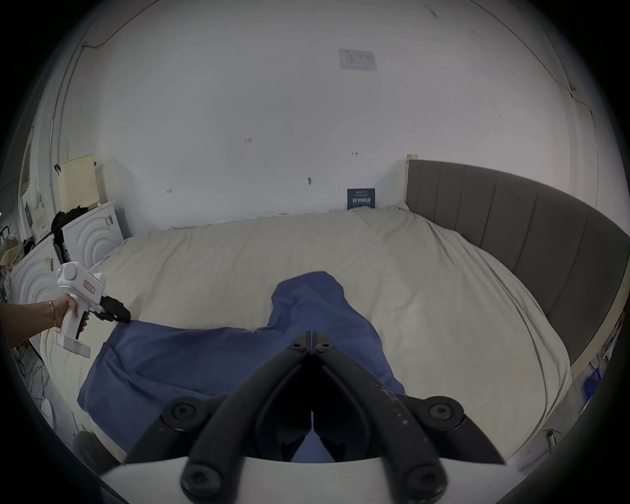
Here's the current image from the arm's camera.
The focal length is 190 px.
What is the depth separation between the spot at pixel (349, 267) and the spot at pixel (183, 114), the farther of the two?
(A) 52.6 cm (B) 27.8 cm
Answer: B
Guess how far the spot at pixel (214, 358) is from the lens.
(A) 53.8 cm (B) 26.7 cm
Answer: B
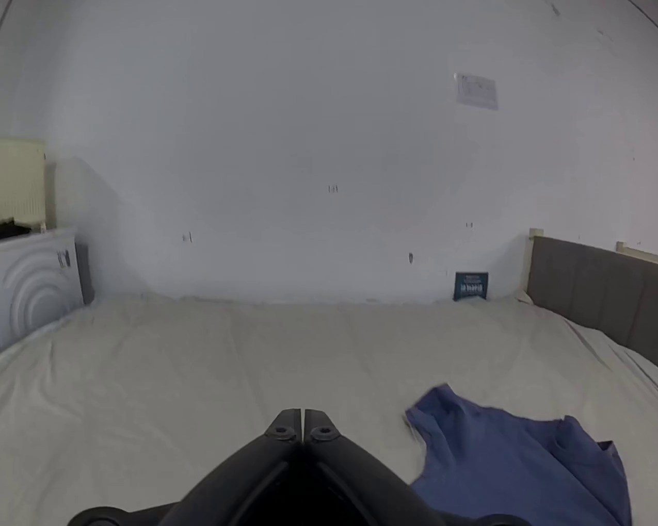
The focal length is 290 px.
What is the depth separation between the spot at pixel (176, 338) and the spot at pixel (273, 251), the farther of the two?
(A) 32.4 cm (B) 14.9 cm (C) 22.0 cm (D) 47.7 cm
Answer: D
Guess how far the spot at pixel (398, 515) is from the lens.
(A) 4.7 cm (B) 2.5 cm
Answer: A
